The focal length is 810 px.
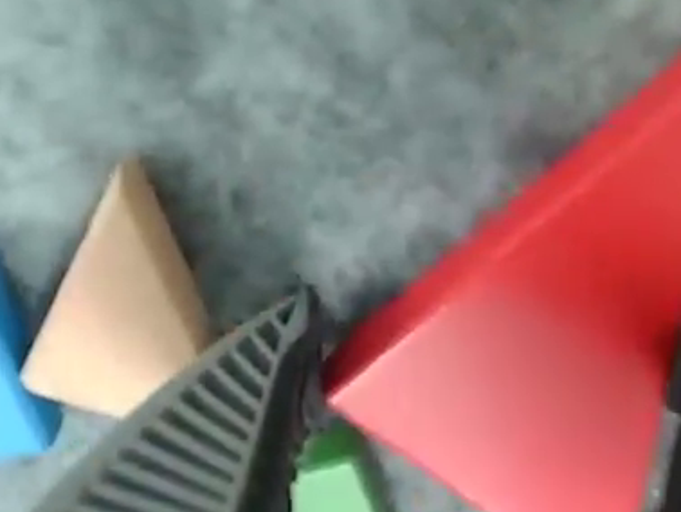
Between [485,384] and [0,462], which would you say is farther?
[0,462]

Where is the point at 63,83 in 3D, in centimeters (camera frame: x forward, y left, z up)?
(9.8, 3.3, 2.0)

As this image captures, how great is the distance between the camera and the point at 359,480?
0.12m

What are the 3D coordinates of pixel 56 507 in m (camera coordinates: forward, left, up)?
(0.086, 0.028, -0.025)

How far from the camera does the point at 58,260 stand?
0.365ft

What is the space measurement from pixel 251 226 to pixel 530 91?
40 millimetres

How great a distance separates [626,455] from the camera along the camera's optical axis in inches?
4.66

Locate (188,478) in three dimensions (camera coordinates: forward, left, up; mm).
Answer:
(89, 16, -23)

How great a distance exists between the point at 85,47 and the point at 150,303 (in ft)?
0.10

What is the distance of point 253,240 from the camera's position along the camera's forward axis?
0.360 ft

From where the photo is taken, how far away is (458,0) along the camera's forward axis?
0.09 m

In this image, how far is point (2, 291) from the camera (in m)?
0.11

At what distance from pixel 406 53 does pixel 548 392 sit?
0.05m

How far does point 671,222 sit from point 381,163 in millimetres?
37

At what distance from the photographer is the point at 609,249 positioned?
0.10 metres

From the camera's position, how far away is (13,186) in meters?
0.10

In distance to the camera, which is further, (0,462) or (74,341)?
(0,462)

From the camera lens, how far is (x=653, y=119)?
0.09 m

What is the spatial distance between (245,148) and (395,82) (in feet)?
0.07

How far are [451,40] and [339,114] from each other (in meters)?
0.02
